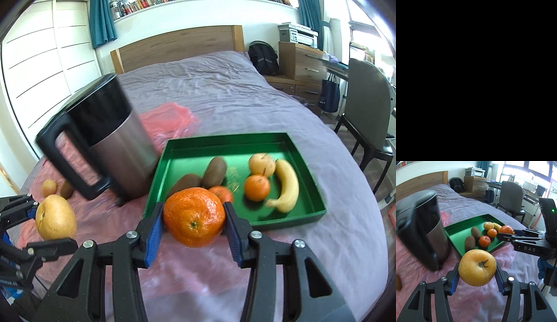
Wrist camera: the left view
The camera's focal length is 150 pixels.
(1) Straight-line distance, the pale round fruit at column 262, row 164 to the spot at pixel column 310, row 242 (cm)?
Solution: Roughly 16.0 centimetres in a straight line.
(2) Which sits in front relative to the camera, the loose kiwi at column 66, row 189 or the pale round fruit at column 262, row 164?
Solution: The pale round fruit is the nearer one.
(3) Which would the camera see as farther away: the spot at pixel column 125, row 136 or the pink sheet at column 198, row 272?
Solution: The spot at pixel column 125, row 136 is more distant.
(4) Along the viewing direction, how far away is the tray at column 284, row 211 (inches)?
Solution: The tray at column 284, row 211 sits about 7.8 inches away.
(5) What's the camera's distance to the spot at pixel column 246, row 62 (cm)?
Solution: Its depth is about 110.8 centimetres.
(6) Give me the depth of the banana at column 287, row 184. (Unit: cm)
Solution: Maybe 22.2 centimetres.
